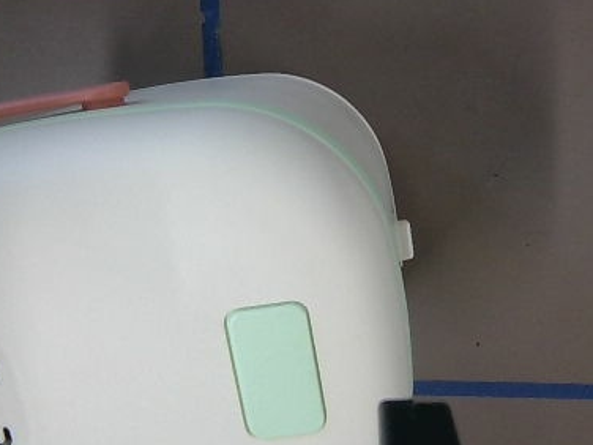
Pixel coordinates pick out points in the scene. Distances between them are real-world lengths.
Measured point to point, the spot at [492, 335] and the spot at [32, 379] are 0.26 m apart.
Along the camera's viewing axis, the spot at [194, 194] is 0.22 m out.
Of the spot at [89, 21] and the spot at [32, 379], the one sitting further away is the spot at [89, 21].
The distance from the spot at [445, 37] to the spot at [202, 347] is 0.22 m.
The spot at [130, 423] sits 0.24 m from the camera.
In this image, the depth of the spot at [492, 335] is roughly 0.42 m.
